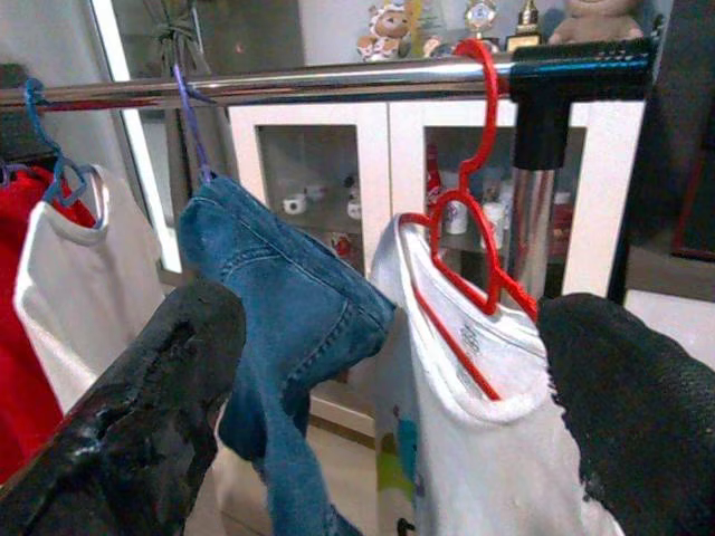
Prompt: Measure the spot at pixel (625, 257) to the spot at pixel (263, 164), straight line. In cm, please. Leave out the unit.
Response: 69.2

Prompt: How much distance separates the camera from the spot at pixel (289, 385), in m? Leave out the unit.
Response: 0.296

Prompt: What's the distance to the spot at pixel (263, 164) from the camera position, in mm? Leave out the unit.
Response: 949

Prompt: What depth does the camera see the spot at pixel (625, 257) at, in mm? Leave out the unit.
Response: 718

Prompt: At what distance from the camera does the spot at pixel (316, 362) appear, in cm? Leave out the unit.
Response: 30.6

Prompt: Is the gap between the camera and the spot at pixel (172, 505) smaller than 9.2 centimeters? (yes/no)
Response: Yes.

